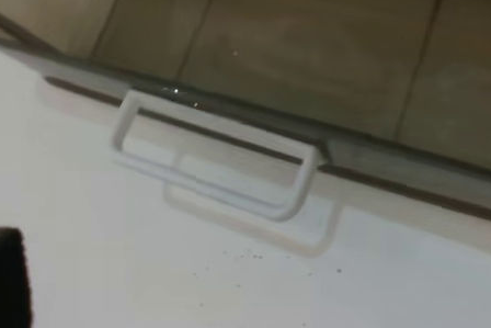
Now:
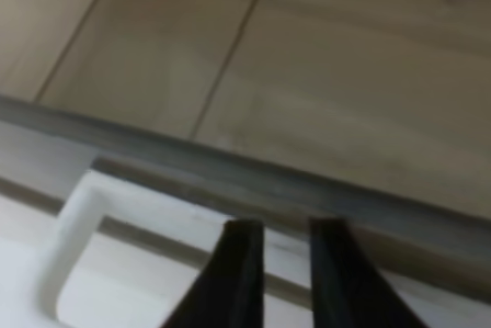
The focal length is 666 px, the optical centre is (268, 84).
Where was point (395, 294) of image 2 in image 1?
on the gripper
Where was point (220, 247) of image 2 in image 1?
on the gripper
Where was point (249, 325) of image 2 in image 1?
on the gripper
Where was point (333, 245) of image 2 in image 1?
on the gripper
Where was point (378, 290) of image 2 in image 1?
on the gripper
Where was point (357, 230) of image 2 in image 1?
on the gripper
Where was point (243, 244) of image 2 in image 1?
on the gripper
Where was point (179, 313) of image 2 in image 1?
on the gripper
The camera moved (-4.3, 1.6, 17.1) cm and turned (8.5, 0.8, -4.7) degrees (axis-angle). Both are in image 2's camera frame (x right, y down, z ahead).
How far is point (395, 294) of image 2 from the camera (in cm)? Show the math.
Match in image 1: it moves with the camera, so can't triangulate
Estimated depth ≈ 9.0 cm
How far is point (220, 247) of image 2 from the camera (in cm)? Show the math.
Match in image 1: it moves with the camera, so can't triangulate
Estimated depth ≈ 10.4 cm
